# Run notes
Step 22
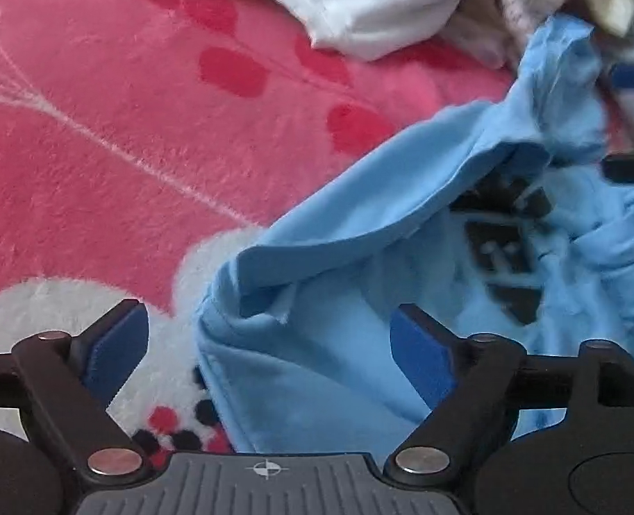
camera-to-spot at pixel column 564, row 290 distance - 28 cm
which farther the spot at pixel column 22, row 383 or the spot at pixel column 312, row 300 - the spot at pixel column 312, row 300
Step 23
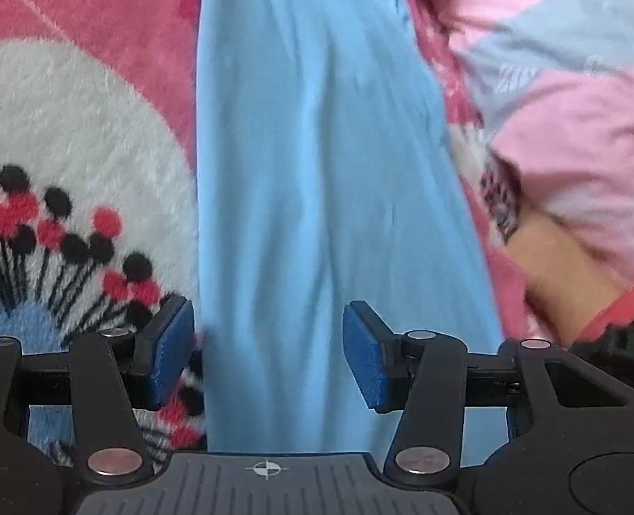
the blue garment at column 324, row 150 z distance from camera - 27 cm
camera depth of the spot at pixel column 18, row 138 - 15 cm
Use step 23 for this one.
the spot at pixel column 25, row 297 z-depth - 14 cm
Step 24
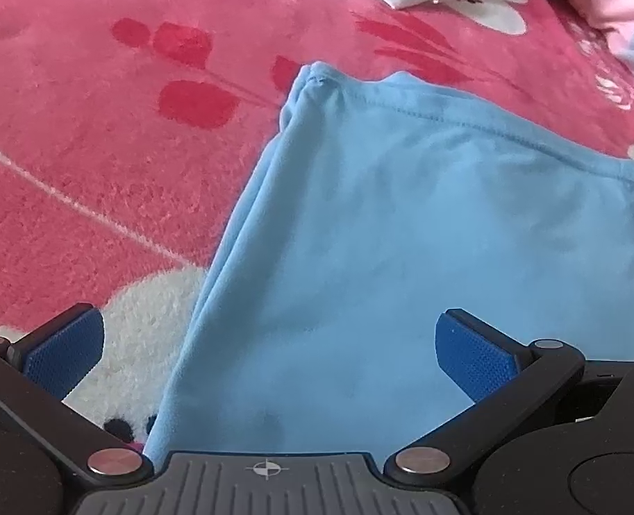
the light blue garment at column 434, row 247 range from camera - 23 cm
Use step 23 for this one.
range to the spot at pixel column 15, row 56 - 16 cm
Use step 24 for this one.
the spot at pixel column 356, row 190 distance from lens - 25 cm
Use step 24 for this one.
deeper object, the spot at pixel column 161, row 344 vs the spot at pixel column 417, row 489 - the spot at pixel column 161, row 344
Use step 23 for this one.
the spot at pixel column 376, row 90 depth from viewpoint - 35 cm
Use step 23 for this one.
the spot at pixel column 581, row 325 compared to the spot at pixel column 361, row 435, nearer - the spot at pixel column 361, row 435
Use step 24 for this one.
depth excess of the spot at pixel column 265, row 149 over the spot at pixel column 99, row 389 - 9 cm
